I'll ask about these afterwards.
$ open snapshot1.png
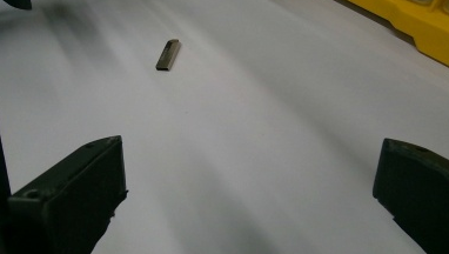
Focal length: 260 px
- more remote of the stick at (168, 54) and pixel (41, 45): pixel (41, 45)
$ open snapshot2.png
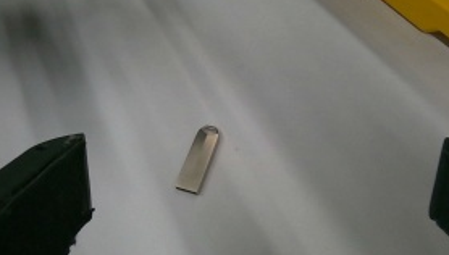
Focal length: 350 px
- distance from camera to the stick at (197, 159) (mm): 187
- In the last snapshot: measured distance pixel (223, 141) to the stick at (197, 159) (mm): 18
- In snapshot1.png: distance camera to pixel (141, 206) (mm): 162
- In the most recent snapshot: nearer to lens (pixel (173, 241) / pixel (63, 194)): pixel (63, 194)
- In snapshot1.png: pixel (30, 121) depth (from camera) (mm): 215
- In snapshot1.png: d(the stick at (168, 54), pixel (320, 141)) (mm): 152
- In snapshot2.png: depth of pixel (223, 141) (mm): 195
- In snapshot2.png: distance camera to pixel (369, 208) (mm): 165
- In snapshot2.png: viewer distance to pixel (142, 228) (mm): 173
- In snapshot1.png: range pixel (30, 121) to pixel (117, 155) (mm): 189
